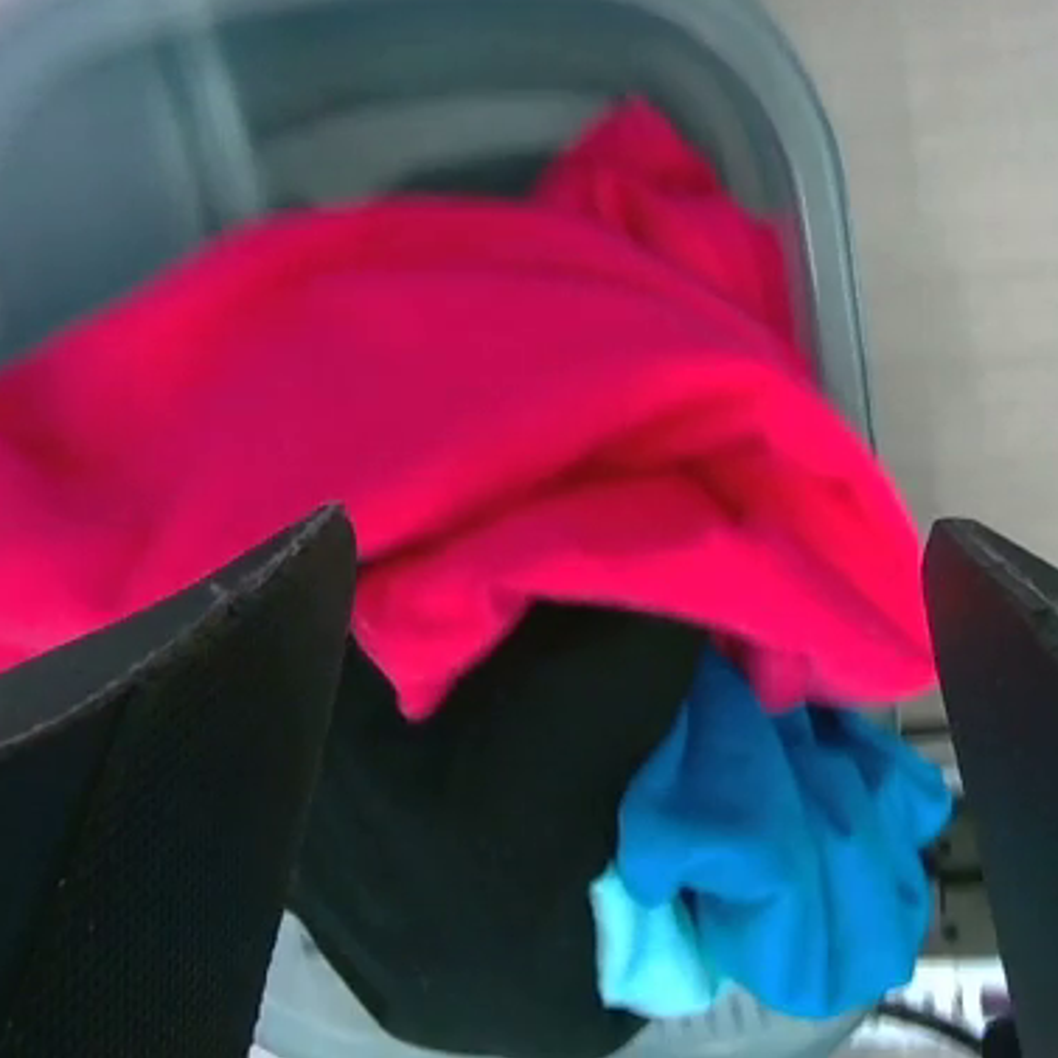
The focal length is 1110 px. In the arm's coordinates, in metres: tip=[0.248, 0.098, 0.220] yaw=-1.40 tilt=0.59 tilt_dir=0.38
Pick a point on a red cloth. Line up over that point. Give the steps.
Red cloth: at (548, 399)
Spot straight below the gripper: (712, 350)
Error right in the image ≈ -0.034 m
Error up in the image ≈ -0.008 m
Image right, in the arm's axes = (cos(yaw), sin(yaw)) = (cos(-1.40), sin(-1.40)) = (0.170, -0.985)
Image up, in the arm's axes = (-sin(yaw), cos(yaw)) = (0.985, 0.170)
Move = error right × image right + error up × image up = -0.034 × (0.170, -0.985) + (-0.008) × (0.985, 0.170) = (-0.014, 0.032) m
New position = tip + move = (0.248, 0.098) + (-0.014, 0.032) = (0.234, 0.130) m
Distance to move = √((-0.014)² + 0.032²) = 0.035 m
Already lined up (within 0.02 m)? 0.035 ≥ 0.02, so no
